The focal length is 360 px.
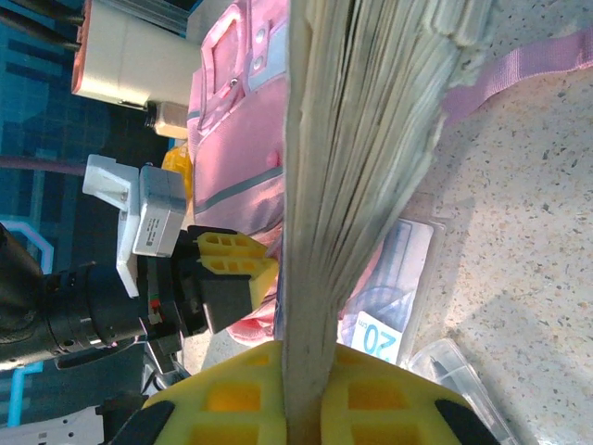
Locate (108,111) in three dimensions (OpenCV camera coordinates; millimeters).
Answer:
(-403, -244, 767)

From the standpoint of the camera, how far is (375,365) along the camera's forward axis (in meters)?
0.08

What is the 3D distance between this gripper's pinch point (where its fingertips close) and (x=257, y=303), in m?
0.18

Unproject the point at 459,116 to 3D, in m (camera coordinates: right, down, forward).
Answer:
(0.118, -0.081, 0.265)

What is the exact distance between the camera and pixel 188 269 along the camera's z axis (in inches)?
9.59

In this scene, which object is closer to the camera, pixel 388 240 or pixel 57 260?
pixel 388 240

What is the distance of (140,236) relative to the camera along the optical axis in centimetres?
20.6

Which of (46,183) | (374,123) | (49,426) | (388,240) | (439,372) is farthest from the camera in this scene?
(46,183)

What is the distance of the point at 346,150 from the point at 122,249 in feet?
0.62

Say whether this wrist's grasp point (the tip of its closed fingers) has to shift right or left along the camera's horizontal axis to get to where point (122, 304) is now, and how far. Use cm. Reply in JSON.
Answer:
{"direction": "left", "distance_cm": 11.7}

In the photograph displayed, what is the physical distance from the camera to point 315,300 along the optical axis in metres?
0.07

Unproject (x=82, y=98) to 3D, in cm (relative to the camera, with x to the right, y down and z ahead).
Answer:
(-44.1, -26.2, 73.7)

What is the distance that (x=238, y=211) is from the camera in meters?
0.36

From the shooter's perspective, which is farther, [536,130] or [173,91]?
[173,91]

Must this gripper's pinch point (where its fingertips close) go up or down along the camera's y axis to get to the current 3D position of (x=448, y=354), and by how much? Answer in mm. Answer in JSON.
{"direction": "down", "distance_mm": 55}

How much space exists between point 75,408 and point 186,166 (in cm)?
57.3

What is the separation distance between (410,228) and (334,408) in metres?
0.24

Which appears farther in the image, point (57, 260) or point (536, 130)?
point (57, 260)

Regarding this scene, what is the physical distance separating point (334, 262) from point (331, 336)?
0.01 meters

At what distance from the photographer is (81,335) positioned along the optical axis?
0.23m

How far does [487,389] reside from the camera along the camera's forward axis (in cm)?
23.3

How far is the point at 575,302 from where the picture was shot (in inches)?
7.89

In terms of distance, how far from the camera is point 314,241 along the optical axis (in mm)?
64

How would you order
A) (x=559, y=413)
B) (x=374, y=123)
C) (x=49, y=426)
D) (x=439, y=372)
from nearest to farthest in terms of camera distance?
(x=374, y=123), (x=559, y=413), (x=439, y=372), (x=49, y=426)

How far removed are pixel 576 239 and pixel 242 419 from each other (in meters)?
0.22

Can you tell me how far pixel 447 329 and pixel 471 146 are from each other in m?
0.13

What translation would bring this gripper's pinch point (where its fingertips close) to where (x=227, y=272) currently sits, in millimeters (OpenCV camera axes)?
(-50, -3, 159)
